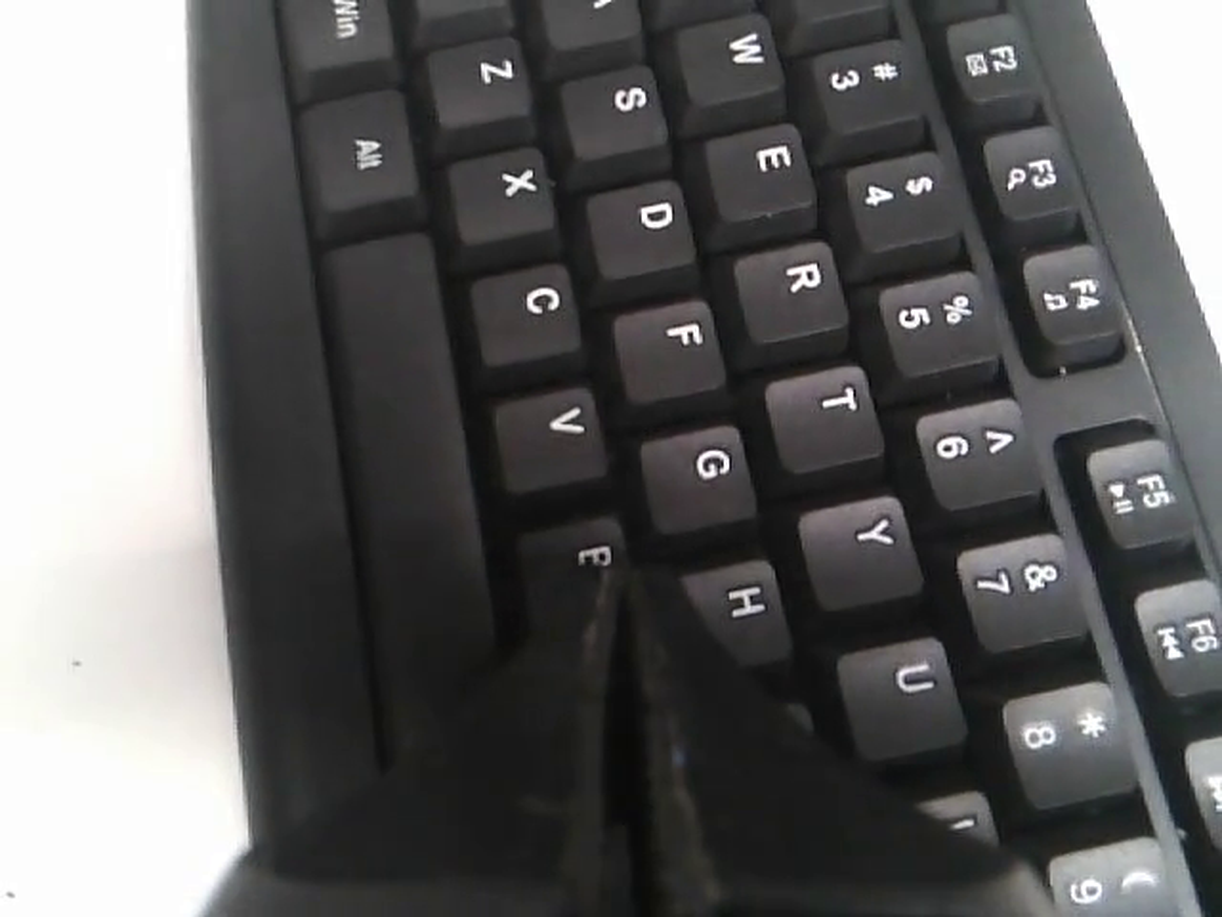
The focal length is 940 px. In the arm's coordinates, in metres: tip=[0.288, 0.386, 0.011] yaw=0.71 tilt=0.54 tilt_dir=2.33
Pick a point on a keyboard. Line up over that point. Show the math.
Keyboard: pixel (791, 304)
Spot straight below the gripper: (621, 682)
Offset right in the image ≈ 0.024 m
Offset up in the image ≈ 0.054 m
Image right, in the arm's axes = (cos(yaw), sin(yaw)) = (cos(0.71), sin(0.71)) = (0.758, 0.652)
Image up, in the arm's axes = (-sin(yaw), cos(yaw)) = (-0.652, 0.758)
Move = offset right × image right + offset up × image up = 0.024 × (0.758, 0.652) + 0.054 × (-0.652, 0.758) = (-0.017, 0.057) m
Goal = tip + move = (0.288, 0.386) + (-0.017, 0.057) = (0.271, 0.443) m
Length of the move = √((-0.017)² + 0.057²) = 0.059 m
Lined up before moving (within 0.02 m)? 0.059 ≥ 0.02, so no
